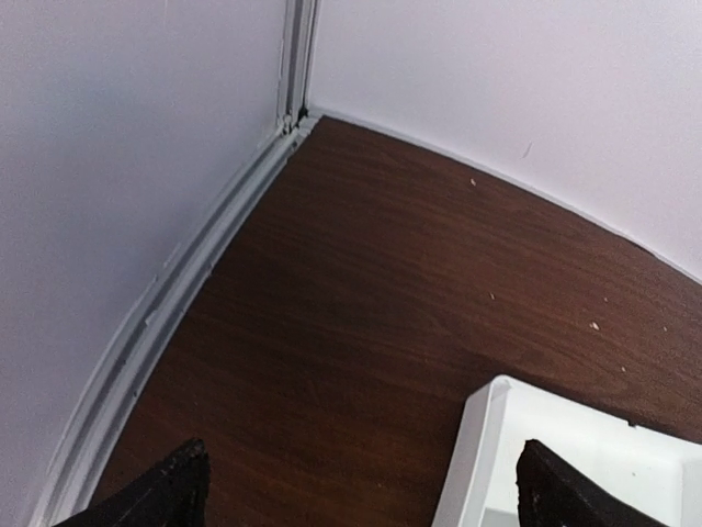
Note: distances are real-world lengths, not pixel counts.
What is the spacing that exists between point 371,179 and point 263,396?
24.5cm

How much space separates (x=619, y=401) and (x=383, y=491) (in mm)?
245

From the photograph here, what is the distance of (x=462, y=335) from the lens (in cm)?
29.3

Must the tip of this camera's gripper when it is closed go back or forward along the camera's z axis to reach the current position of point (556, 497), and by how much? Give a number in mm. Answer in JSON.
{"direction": "back", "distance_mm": 24}

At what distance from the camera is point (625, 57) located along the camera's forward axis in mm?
288

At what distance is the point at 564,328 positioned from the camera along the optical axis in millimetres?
318

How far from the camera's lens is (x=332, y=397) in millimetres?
245

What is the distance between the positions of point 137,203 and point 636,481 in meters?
0.474

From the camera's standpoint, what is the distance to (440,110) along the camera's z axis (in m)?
0.423

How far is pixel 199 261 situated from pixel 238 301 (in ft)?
0.178

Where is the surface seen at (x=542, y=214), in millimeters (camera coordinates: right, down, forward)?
(221, -73, 410)

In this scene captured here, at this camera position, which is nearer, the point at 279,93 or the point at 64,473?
the point at 64,473

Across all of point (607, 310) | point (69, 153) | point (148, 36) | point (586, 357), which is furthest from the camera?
point (607, 310)

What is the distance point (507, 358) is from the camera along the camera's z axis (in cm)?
28.8

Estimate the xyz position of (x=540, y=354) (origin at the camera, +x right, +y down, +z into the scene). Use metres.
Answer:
(0.159, 0.070, 0.297)

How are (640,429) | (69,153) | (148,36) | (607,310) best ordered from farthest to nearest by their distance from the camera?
(607,310) → (640,429) → (148,36) → (69,153)

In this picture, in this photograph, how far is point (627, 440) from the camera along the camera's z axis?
24.1cm

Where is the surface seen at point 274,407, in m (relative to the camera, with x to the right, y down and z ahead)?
(-0.058, 0.089, 0.233)

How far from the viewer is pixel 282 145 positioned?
397 millimetres

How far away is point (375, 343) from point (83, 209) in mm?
222

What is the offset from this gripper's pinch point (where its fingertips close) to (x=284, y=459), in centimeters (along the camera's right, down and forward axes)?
(-5.0, 6.6, 12.1)

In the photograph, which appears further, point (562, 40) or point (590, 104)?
point (590, 104)

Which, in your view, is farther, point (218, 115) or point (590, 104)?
point (590, 104)

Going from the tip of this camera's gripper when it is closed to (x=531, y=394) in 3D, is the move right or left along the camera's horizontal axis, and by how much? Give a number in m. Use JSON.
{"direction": "right", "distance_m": 0.117}

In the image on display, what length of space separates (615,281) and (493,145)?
231mm

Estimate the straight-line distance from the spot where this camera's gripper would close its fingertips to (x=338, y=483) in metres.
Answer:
0.145

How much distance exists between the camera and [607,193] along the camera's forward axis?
421 millimetres
